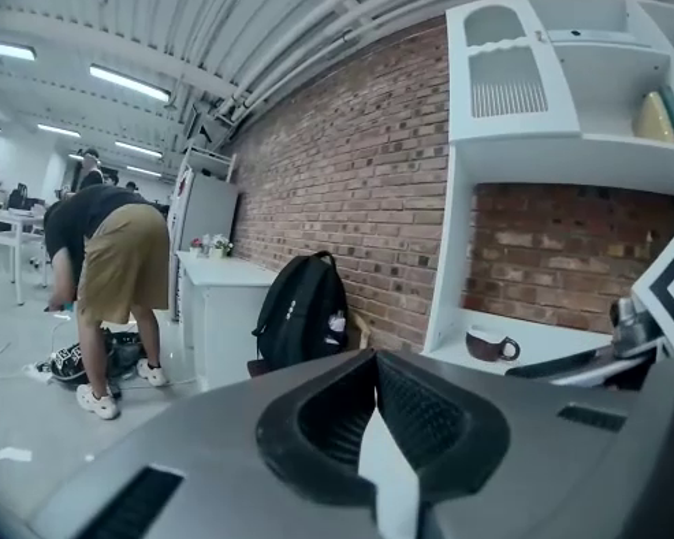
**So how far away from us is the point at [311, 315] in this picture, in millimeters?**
763 mm

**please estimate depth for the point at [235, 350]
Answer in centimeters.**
103 cm

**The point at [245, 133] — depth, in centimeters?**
272 cm

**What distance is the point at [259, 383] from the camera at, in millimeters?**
84 mm

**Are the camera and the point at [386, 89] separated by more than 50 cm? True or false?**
True

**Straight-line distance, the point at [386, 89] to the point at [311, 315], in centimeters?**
127 cm

